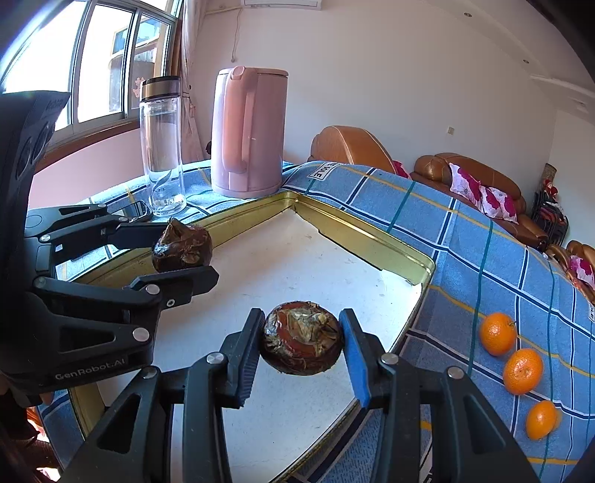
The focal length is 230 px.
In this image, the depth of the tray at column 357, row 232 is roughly 24.6 cm.
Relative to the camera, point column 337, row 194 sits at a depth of 36.1 cm.
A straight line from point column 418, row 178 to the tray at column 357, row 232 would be 235.9 cm long.
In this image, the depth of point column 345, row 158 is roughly 116.7 cm.
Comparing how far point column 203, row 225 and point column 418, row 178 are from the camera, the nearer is point column 203, row 225.
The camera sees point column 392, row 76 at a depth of 169.6 cm.
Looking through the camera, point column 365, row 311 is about 19.6 cm away.
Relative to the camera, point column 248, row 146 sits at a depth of 31.0 cm.
